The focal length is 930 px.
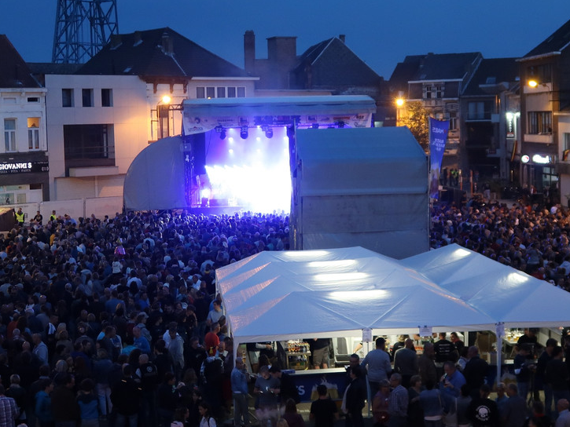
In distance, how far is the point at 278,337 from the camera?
42.7ft

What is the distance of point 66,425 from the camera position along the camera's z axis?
38.9 feet

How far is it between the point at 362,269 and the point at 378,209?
503cm

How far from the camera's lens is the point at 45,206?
42.0 m

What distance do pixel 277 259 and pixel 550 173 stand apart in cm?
3574

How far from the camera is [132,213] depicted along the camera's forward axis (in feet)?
112

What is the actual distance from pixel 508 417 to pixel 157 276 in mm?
10077

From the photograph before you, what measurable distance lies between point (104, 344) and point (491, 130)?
180ft

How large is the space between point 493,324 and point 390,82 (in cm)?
6063

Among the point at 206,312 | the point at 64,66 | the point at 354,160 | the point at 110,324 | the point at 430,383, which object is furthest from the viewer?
the point at 64,66

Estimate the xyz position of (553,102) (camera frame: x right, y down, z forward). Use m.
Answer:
(14.13, -5.85, 48.71)

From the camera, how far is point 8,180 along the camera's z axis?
147 feet

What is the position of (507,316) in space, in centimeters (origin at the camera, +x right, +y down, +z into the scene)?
(323, 150, 1350)

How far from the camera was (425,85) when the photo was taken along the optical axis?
68.6 m

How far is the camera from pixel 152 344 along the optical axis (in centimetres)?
1532

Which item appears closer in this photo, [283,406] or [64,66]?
[283,406]

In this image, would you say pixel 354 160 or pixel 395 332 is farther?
pixel 354 160

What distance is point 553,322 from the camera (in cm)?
1338

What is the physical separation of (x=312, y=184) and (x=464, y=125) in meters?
46.6

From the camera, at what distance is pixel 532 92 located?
5157 cm

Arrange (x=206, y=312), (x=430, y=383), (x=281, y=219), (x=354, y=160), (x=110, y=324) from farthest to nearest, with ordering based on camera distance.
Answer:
(x=281, y=219)
(x=354, y=160)
(x=206, y=312)
(x=110, y=324)
(x=430, y=383)

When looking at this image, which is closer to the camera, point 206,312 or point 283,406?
point 283,406

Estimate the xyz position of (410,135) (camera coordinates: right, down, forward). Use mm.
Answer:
(3047, -1895, 22508)
